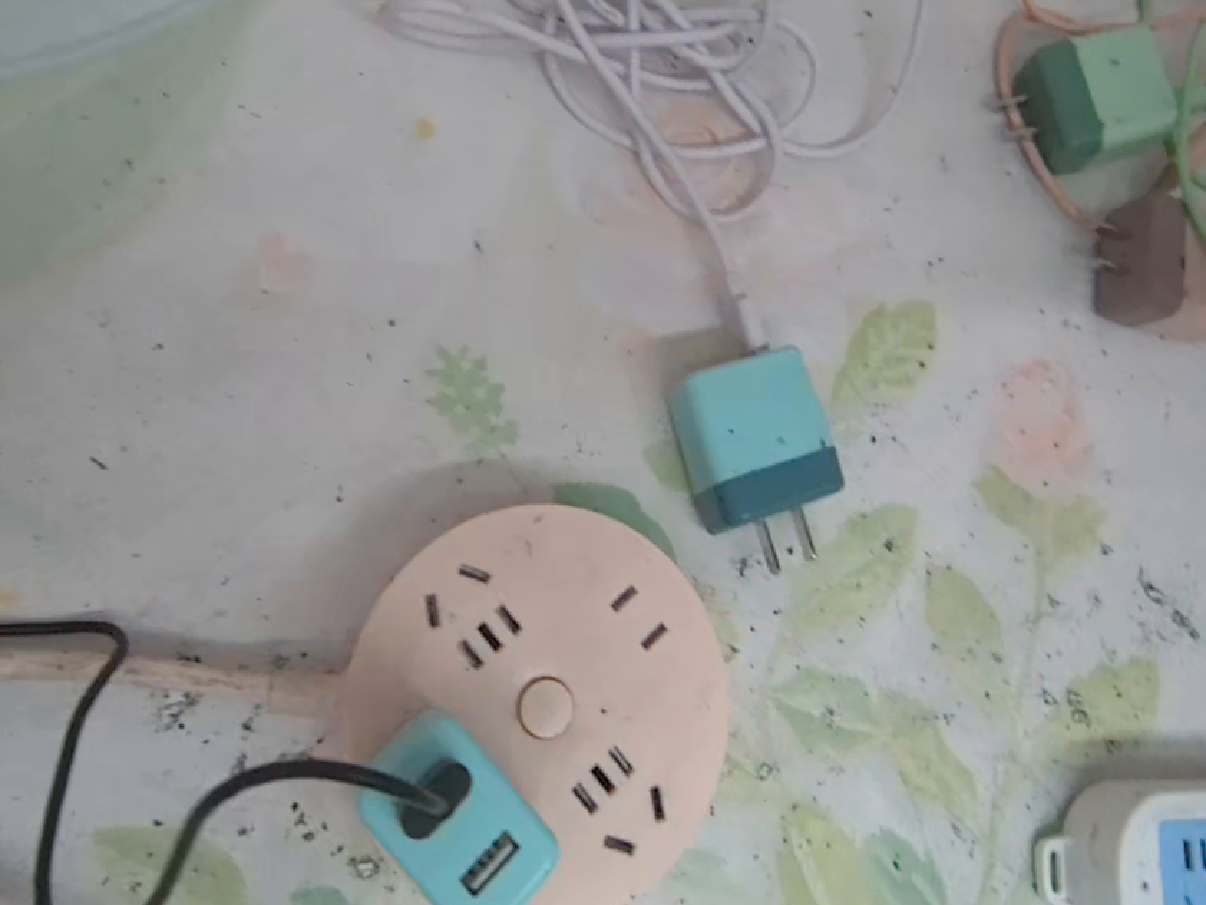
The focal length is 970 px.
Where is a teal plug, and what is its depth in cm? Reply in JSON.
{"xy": [749, 415], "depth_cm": 28.7}
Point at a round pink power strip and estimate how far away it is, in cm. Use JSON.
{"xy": [538, 630], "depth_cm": 25.4}
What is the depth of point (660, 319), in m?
0.31
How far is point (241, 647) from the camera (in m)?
0.26
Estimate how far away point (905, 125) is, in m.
0.36
